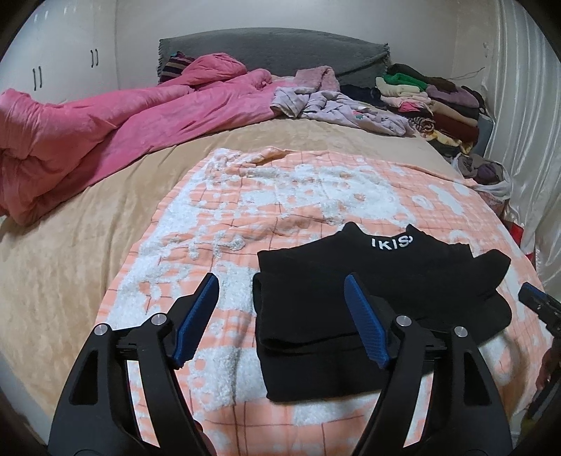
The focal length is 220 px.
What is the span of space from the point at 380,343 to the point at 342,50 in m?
2.13

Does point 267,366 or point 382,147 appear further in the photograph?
point 382,147

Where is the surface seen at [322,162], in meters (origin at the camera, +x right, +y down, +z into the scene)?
(0.107, -0.158, 0.535)

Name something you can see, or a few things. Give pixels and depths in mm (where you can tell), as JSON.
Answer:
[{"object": "orange-and-white checked blanket", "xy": [245, 196], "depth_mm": 408}, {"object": "grey headboard", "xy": [274, 48], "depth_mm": 1418}, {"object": "black folded garment", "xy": [315, 266], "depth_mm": 266}, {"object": "crumpled pink duvet", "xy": [87, 122]}]

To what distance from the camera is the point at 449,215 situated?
42.0 cm

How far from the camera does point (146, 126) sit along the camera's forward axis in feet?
1.94

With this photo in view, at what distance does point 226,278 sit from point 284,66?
187.4cm

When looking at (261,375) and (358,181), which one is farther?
(358,181)

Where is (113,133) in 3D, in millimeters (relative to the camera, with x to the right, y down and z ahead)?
(-560, -301, 516)

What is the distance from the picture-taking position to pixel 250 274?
28.0 centimetres

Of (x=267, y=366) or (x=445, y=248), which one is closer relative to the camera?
(x=267, y=366)

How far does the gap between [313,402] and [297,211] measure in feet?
0.92

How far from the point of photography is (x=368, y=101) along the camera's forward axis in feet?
4.74

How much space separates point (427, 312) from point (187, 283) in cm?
32.4

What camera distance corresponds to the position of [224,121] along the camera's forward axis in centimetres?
70.4

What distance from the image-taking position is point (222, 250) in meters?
0.30

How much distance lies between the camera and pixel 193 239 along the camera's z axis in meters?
0.30

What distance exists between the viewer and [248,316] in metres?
0.24
